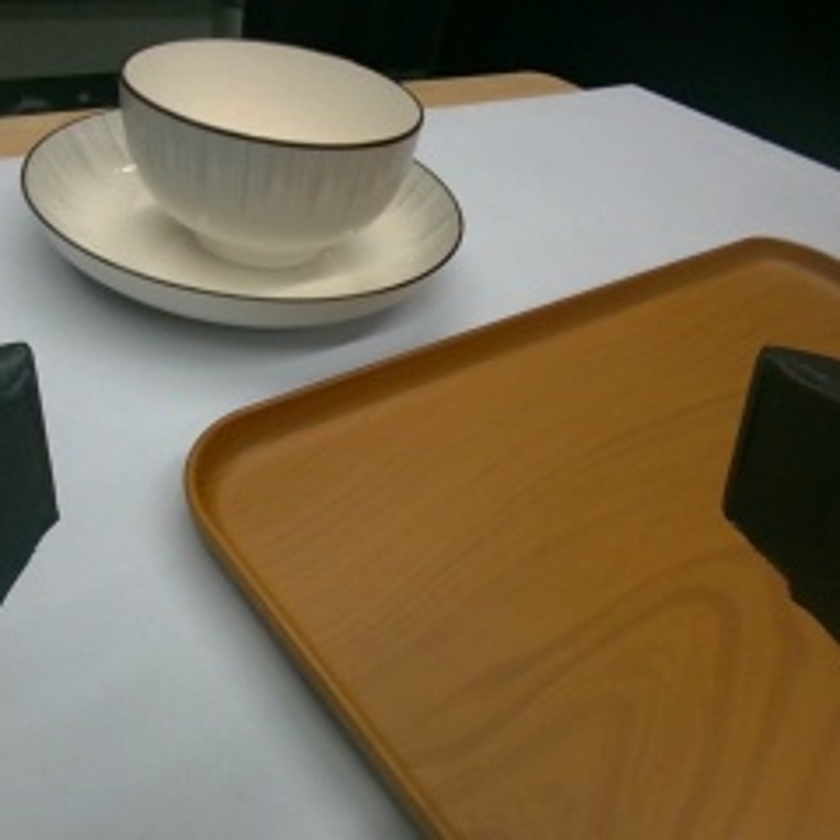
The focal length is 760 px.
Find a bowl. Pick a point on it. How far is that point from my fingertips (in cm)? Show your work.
Where the fingertips would meet: at (373, 387), depth ≈ 10.8 cm
Bowl: at (316, 166), depth ≈ 25.6 cm
Forward = object depth − fingertip depth = 25.6 − 10.8 = 14.8 cm
Right of the fingertips ≈ -1.3 cm
Down from the fingertips ≈ -8.1 cm
Distance = √(forward² + right² + down²) = √(14.8² + (-1.3)² + (-8.1)²) = 16.9 cm
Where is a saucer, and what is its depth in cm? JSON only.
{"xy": [113, 236], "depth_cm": 32.0}
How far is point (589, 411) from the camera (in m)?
0.282
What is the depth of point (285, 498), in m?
0.224
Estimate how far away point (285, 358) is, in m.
0.282
